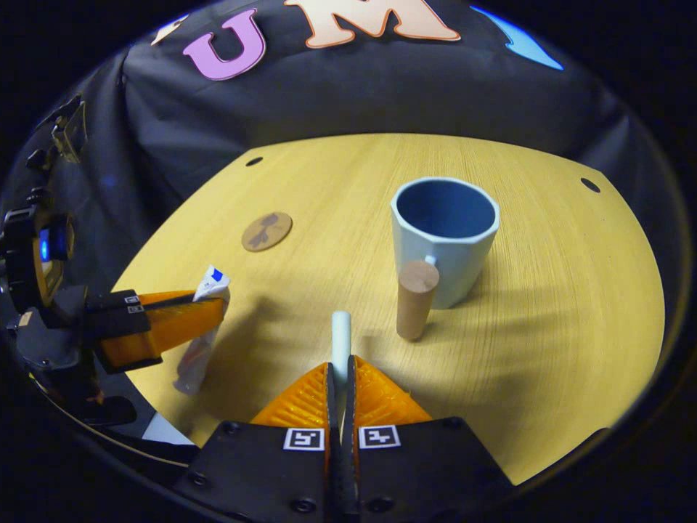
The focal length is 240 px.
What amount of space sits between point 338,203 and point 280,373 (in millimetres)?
271

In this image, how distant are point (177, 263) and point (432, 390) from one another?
1.460ft

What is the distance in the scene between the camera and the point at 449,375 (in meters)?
0.162

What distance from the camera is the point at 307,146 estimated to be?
547mm

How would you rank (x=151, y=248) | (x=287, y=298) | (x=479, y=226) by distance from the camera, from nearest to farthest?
1. (x=479, y=226)
2. (x=287, y=298)
3. (x=151, y=248)

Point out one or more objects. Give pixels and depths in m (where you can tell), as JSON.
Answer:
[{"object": "light blue cup", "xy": [445, 231], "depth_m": 0.219}, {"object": "coaster", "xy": [266, 231], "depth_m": 0.329}, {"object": "pale toothbrush", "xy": [340, 330], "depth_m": 0.149}, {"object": "tube", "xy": [198, 346]}]

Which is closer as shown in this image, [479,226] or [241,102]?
[479,226]

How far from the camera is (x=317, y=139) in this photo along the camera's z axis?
0.571 metres

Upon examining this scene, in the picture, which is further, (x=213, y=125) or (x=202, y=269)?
(x=213, y=125)

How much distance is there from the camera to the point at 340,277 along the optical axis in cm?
25.3

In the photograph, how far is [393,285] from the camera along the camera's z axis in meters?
0.233

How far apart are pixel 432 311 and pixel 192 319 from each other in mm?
213

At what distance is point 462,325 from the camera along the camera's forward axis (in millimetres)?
189

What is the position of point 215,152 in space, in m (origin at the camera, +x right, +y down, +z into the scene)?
(-0.444, -0.424, 0.615)

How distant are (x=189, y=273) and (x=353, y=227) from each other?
0.275 metres

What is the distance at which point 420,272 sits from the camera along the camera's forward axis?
12.8cm

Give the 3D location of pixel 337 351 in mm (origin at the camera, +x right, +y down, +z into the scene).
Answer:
(-7, 66, 140)

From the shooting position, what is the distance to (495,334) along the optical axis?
0.570ft
